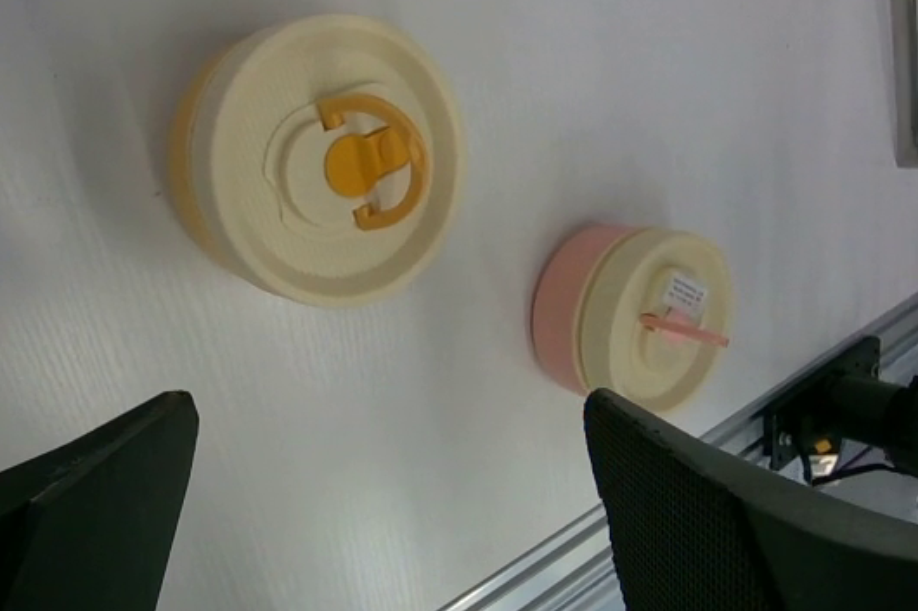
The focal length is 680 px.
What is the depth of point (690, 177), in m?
0.489
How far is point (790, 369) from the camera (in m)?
0.631
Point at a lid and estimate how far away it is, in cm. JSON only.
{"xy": [326, 142], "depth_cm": 26.2}
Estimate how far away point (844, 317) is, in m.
0.670
